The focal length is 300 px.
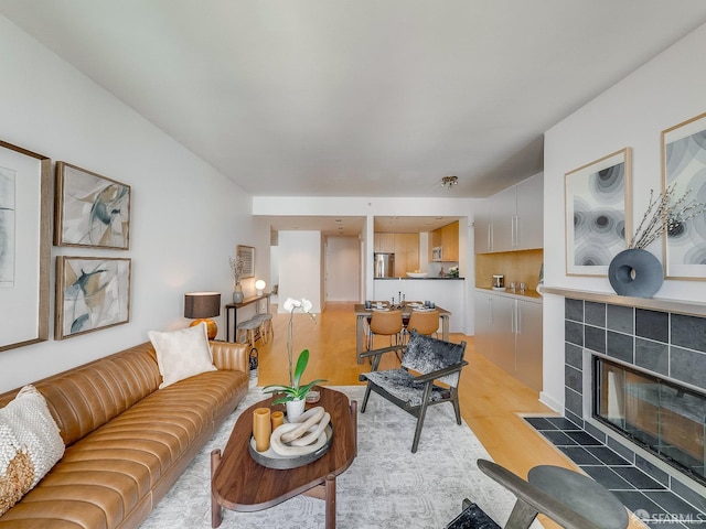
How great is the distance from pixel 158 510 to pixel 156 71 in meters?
2.64

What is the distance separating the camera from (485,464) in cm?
119

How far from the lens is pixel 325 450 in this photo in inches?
59.6

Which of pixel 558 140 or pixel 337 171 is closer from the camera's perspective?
pixel 558 140

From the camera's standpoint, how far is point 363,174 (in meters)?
4.11

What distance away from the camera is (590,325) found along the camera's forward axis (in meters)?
2.35

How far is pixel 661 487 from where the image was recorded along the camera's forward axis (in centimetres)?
179

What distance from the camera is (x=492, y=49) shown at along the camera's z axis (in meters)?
1.70

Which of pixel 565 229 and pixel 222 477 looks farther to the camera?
pixel 565 229

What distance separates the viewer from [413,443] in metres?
2.18

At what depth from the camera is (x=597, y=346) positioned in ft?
7.52

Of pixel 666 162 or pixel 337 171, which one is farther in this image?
pixel 337 171

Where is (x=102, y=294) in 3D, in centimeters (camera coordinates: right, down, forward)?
(-184, 22, 217)

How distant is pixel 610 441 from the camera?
7.18ft

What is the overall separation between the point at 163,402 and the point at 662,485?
10.6 ft

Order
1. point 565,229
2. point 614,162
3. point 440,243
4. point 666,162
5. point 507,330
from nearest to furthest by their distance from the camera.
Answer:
point 666,162, point 614,162, point 565,229, point 507,330, point 440,243

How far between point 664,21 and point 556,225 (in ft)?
4.94

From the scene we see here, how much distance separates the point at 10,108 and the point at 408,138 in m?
2.77

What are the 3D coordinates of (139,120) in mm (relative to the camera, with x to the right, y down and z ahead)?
(-1846, -1245, 2559)

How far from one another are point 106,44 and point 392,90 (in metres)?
1.75

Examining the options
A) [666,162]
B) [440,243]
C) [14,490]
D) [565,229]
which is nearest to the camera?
[14,490]

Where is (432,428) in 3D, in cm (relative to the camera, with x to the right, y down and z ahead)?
(67, 138, 249)

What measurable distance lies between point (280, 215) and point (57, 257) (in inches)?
152
